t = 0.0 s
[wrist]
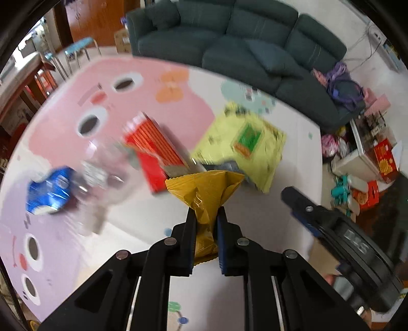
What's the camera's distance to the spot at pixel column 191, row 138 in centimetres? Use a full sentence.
Looking through the camera, the spot at pixel column 191, row 138 is about 20.4 cm away.
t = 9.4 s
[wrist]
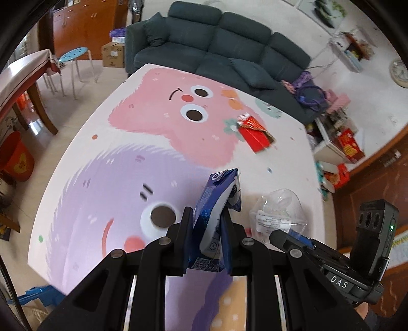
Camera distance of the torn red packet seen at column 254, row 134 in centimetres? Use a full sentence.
Measured from the camera, the torn red packet seen at column 254, row 134 is 33.9 cm away.
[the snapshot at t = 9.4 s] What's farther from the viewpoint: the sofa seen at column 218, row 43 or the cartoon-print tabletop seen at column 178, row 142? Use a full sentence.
Of the sofa seen at column 218, row 43 and the cartoon-print tabletop seen at column 178, row 142, the one with the larger depth is the sofa.
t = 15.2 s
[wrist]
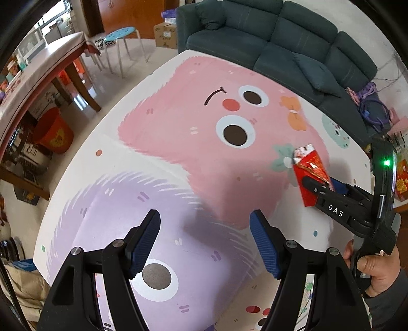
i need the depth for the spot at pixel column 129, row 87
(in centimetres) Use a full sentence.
The spot at pixel column 129, row 87 lies at roughly 114.5 cm from the camera.
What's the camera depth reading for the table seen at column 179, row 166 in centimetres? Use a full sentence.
The distance between the lens and the table seen at column 179, row 166 is 22.1 cm.
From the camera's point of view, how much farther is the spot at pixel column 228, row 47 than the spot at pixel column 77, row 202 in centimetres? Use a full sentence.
The difference in camera distance, the spot at pixel column 228, row 47 minus the spot at pixel column 77, row 202, is 69.8 cm.
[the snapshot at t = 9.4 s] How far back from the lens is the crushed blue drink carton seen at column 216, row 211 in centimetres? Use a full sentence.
Relative to the camera, the crushed blue drink carton seen at column 216, row 211 sits at a depth of 10.8 cm.
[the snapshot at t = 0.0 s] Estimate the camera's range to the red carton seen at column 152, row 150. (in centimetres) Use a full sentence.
The distance between the lens and the red carton seen at column 152, row 150 is 17.4 cm.
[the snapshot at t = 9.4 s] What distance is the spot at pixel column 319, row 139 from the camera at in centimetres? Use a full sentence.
In camera coordinates, the spot at pixel column 319, row 139 has a depth of 143.8 cm.
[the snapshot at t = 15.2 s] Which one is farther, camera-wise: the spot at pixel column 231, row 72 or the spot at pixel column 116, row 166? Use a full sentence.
Comparing how far the spot at pixel column 231, row 72 and the spot at pixel column 116, row 166 are from the camera, the farther is the spot at pixel column 231, row 72.
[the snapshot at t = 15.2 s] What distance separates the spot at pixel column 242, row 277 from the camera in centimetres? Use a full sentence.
The spot at pixel column 242, row 277 appears at a camera distance of 17.4 cm.
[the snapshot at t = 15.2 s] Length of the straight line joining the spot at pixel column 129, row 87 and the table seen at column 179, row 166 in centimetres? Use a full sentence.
Measured in 3D, the distance from the spot at pixel column 129, row 87 to the table seen at column 179, row 166 is 134.5 cm.
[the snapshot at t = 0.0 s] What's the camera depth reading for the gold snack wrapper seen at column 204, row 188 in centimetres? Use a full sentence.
The gold snack wrapper seen at column 204, row 188 is at a depth of 11.2 cm.
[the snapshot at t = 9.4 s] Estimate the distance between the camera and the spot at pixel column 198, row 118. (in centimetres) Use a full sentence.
The depth of the spot at pixel column 198, row 118 is 35.6 cm.
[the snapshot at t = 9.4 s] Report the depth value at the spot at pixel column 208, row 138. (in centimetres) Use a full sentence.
The distance from the camera to the spot at pixel column 208, row 138 is 33.4 cm.
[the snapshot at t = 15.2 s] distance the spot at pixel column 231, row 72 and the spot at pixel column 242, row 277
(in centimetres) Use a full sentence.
The spot at pixel column 231, row 72 and the spot at pixel column 242, row 277 are 40.0 cm apart.
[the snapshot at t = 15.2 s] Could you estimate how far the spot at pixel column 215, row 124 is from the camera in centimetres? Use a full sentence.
The spot at pixel column 215, row 124 is at a depth of 25.1 cm.
